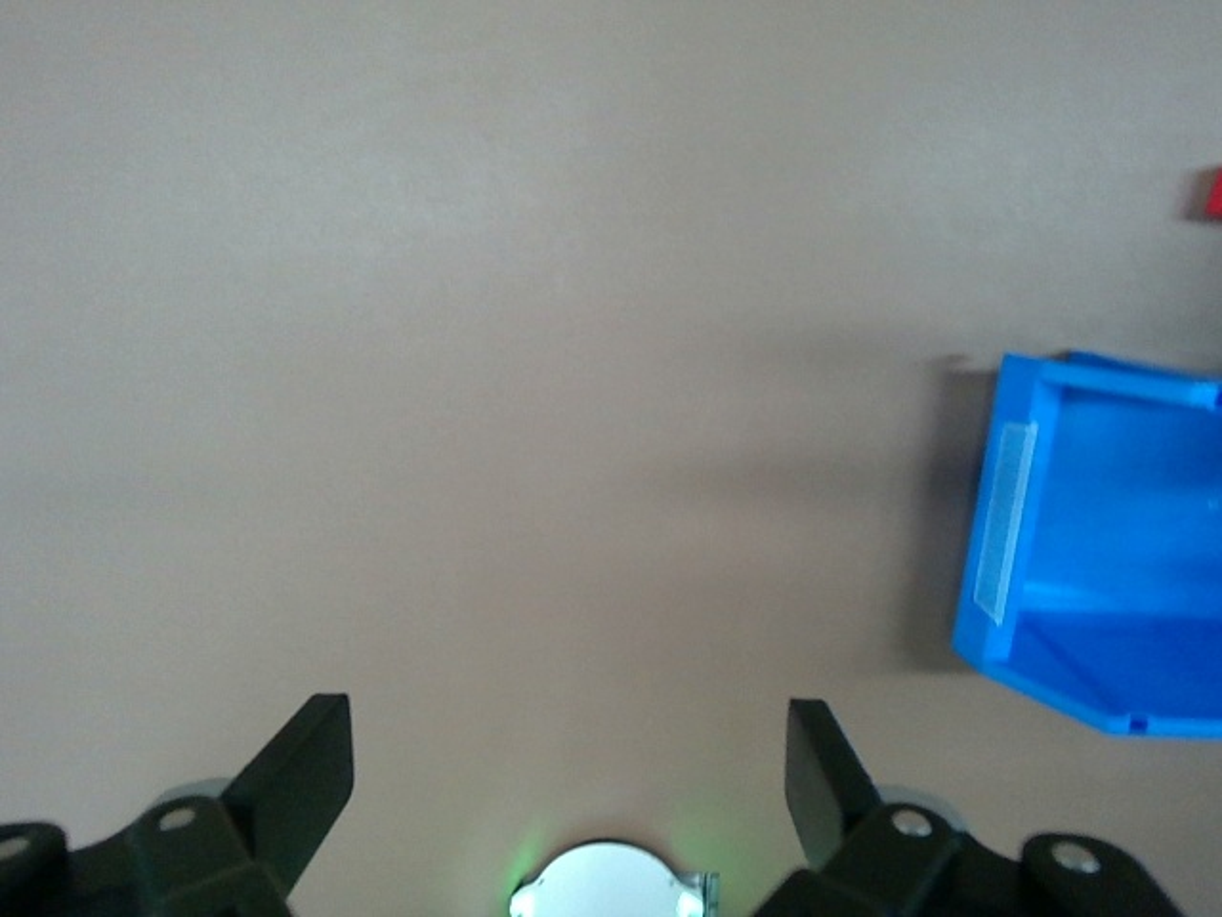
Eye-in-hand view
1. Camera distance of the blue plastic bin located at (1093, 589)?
approximately 24 in
